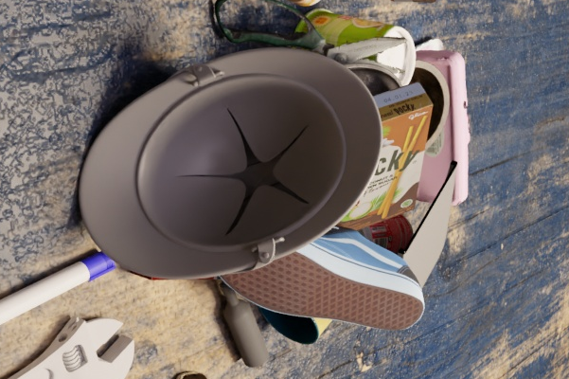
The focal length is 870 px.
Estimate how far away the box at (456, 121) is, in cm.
113.2
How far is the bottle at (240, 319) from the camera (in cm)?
94.1
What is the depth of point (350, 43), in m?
0.883
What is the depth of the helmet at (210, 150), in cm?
79.1
